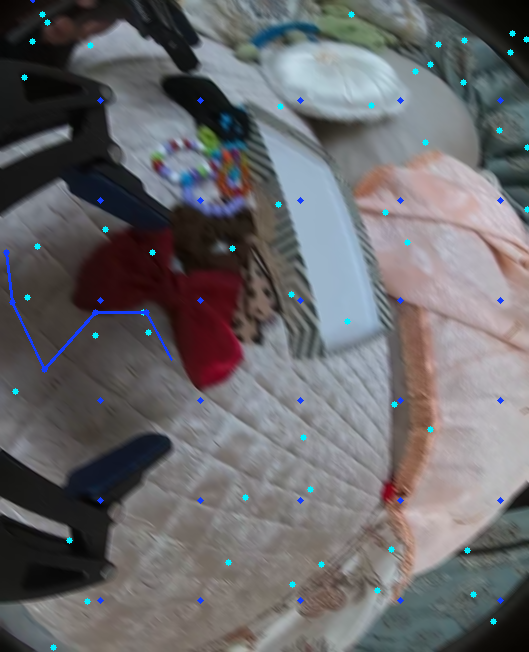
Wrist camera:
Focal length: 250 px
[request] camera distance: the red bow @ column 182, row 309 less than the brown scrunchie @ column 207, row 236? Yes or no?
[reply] yes
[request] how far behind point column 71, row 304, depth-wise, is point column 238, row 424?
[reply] Point column 238, row 424 is farther by 6.1 cm.
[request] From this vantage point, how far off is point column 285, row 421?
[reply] That's 20.7 cm.
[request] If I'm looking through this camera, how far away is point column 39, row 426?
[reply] I'd estimate 9.1 cm.
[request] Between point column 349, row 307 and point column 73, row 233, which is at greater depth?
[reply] That's point column 349, row 307.
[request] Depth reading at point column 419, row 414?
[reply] Somewhere near 34.6 cm.
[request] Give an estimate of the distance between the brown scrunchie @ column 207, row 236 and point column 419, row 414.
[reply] They're about 44.7 cm apart.
